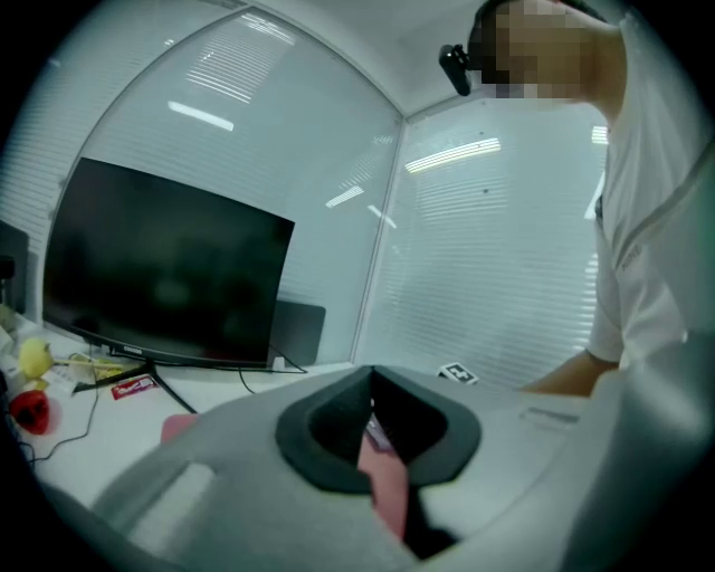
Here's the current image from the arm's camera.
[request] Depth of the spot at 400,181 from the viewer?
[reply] 0.857 meters
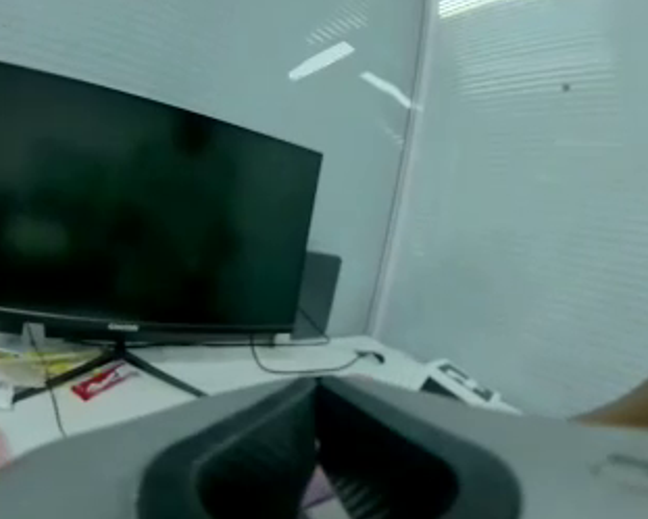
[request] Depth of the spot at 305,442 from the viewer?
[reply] 0.101 meters
